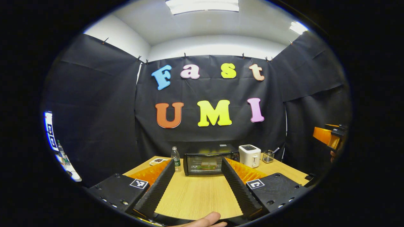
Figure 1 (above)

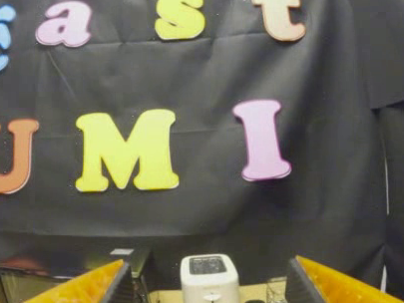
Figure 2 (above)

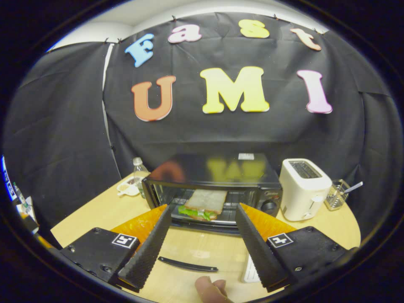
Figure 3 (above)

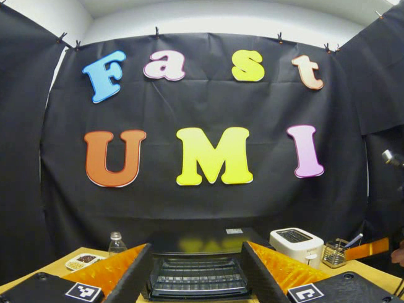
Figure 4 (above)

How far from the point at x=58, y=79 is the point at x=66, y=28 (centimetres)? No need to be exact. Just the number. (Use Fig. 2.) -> 24
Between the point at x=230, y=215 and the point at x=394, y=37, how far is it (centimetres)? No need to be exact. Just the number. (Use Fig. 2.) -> 89
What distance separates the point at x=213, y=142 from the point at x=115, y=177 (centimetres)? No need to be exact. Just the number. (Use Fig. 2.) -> 36
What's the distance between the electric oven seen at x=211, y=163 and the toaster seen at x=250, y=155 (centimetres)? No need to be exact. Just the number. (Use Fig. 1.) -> 25
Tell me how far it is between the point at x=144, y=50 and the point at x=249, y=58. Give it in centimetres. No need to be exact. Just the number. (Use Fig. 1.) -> 182
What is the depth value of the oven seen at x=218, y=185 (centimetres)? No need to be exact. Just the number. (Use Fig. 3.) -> 29
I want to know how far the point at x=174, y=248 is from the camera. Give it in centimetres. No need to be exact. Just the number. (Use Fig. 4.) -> 41
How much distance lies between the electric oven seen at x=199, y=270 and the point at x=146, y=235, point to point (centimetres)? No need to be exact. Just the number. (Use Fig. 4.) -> 36
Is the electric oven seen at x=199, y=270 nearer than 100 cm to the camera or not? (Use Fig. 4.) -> yep
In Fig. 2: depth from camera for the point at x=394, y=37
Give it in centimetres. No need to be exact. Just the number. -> 89
